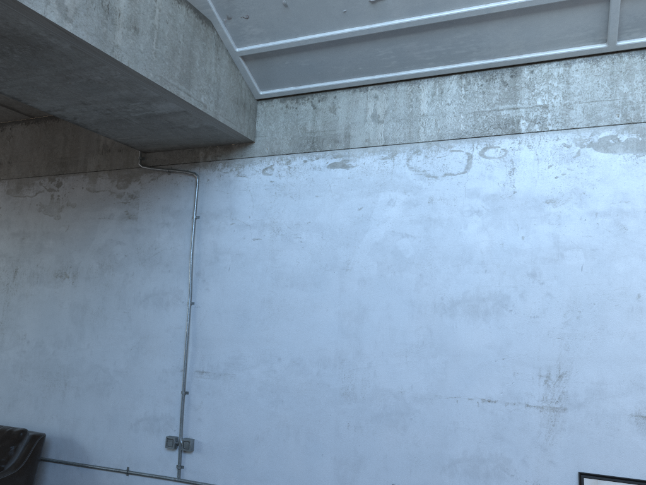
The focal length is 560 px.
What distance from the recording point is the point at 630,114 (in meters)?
3.44

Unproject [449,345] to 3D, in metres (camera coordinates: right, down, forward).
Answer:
(0.83, 0.67, 3.67)

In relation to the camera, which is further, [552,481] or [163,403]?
[163,403]

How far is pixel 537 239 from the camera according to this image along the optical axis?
3.55 metres

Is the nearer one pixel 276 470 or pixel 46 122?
pixel 276 470

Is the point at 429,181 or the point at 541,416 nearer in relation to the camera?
the point at 541,416

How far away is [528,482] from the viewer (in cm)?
339

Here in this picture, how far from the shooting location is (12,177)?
549cm

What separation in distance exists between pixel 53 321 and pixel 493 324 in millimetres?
3814

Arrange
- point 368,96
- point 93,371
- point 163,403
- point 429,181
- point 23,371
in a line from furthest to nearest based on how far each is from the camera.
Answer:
point 23,371 → point 93,371 → point 163,403 → point 368,96 → point 429,181

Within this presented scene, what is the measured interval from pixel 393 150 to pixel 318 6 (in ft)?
3.57

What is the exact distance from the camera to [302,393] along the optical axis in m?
4.03

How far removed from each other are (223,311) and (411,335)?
4.90ft

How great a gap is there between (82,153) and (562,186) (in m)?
4.11

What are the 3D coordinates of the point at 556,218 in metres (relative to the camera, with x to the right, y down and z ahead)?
(1.47, -0.15, 3.52)

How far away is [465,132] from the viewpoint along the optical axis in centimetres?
382

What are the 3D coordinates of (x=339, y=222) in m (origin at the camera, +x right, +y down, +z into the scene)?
(0.12, -0.15, 4.09)

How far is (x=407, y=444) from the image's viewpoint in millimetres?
3693

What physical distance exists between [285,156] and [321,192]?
0.44 metres

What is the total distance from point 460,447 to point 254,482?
5.04ft

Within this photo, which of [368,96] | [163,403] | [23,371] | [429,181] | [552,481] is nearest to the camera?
[552,481]

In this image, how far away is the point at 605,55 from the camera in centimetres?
354

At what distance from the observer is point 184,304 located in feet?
14.8
